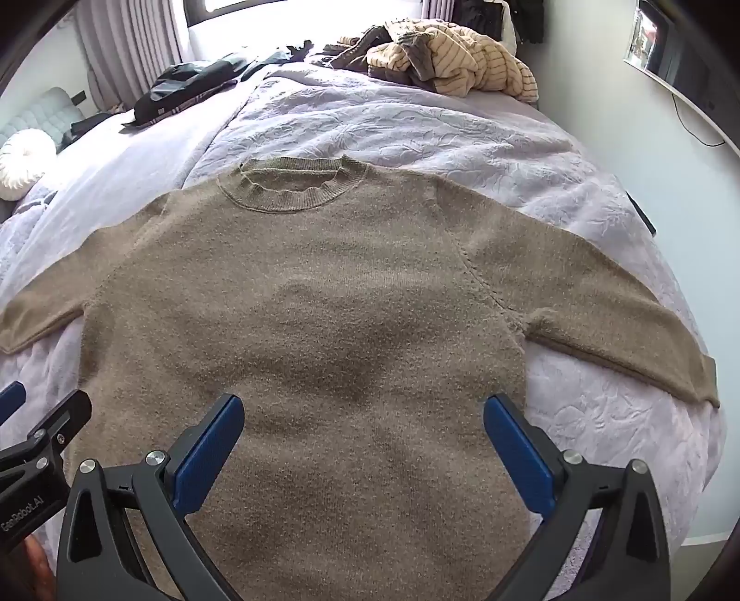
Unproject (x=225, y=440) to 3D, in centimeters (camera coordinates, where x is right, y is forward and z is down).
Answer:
(-5.1, 9.0, 4.7)

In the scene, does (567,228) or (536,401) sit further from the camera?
(567,228)

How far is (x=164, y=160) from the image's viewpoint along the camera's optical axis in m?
0.35

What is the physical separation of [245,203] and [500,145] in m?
0.34

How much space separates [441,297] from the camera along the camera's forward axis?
21.1 cm

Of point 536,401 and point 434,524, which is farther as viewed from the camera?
point 536,401

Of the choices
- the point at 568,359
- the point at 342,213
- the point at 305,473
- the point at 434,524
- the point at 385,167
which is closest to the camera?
the point at 434,524

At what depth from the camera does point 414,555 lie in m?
0.12

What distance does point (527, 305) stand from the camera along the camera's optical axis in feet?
0.67

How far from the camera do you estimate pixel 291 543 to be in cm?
12.6

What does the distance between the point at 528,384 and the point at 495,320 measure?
2.16 inches

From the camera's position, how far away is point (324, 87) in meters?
0.40

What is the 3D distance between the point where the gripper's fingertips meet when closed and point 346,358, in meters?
0.06

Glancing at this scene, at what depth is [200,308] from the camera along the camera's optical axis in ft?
0.69

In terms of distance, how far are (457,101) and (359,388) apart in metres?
0.52

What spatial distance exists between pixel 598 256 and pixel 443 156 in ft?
0.72

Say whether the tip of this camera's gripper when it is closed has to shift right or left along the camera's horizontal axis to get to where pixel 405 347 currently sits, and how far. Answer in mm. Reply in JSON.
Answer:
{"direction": "right", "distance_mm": 29}

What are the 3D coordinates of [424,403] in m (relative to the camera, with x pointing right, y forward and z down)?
(0.040, 0.173, 0.056)

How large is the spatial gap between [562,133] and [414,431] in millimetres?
564

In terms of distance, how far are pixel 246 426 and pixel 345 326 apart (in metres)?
0.10

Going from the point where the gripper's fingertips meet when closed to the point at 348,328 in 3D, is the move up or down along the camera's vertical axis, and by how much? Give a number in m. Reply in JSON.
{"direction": "up", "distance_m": 0.027}

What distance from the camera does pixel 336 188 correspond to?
283 mm

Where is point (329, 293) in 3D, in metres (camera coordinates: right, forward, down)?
(-0.025, 0.216, -0.017)

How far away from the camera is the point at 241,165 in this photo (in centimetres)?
30.0

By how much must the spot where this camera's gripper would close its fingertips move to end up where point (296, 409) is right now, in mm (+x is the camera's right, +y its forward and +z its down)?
(-43, 44, 24)

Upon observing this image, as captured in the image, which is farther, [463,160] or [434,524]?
[463,160]

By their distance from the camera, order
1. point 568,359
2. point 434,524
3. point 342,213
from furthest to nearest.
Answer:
point 342,213, point 568,359, point 434,524
